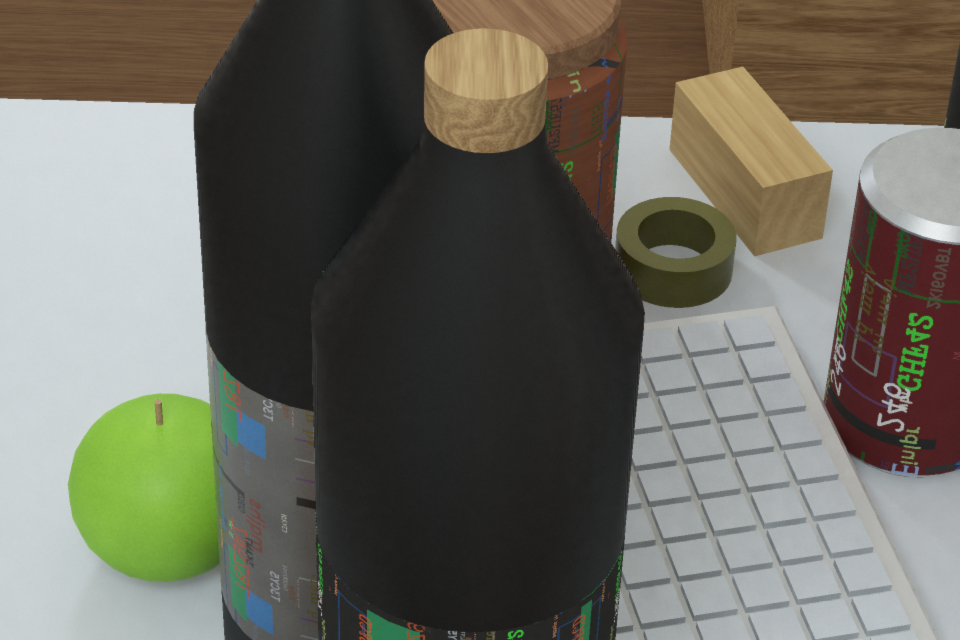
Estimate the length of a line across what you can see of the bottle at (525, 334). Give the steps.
Physical span ≈ 8.6 cm
Endpoints: (312, 334), (642, 334)
Span in pixels = 642 - 312 = 330 px
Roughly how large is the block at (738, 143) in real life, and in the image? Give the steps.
Physical span ≈ 9.0 cm
Endpoints: (687, 80), (815, 240)
Span in pixels = √((815 - 687)² + (240 - 80)²) = 205 px
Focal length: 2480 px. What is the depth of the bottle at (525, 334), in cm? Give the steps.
Distance = focal length · physical span / span in pixels = 2480 · 8.6 / 330 = 64.6 cm
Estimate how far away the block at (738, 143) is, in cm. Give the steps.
Distance = focal length · physical span / span in pixels = 2480 · 9.0 / 205 = 108.9 cm
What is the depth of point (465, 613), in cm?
66.7
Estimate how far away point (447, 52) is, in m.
0.606
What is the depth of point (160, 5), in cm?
276.0
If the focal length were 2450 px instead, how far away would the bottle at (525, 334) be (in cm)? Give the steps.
Distance = focal length · physical span / span in pixels = 2450 · 8.6 / 330 = 63.8 cm
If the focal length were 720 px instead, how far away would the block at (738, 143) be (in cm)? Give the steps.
Distance = focal length · physical span / span in pixels = 720 · 9.0 / 205 = 31.6 cm
